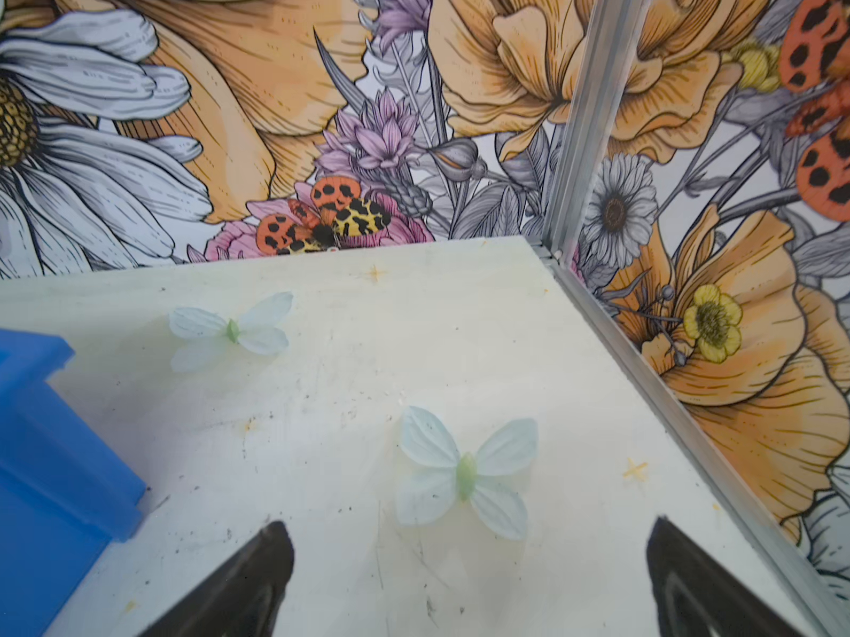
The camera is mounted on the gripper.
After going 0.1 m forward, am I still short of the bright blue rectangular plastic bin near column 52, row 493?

no

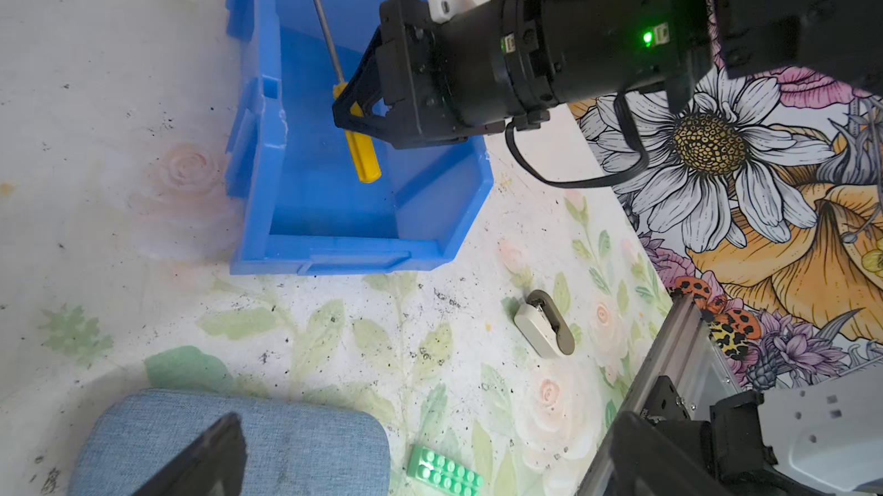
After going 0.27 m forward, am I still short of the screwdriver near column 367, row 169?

no

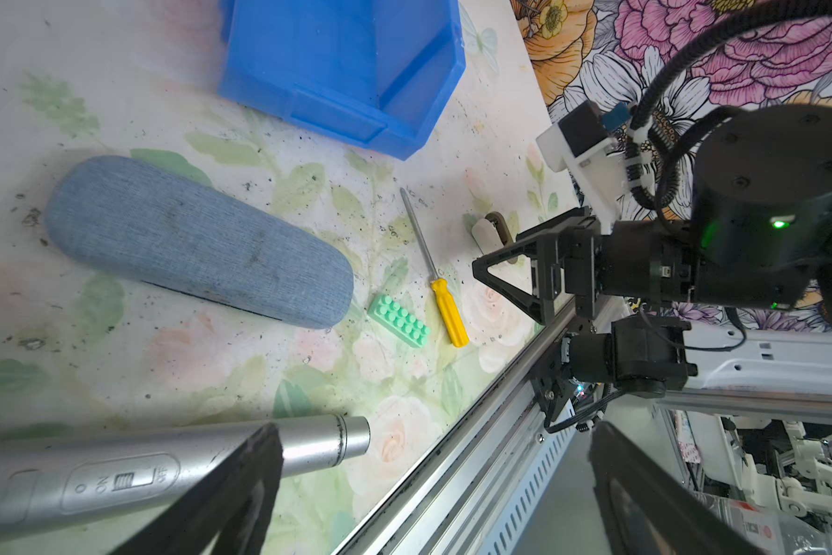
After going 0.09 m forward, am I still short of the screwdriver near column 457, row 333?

yes

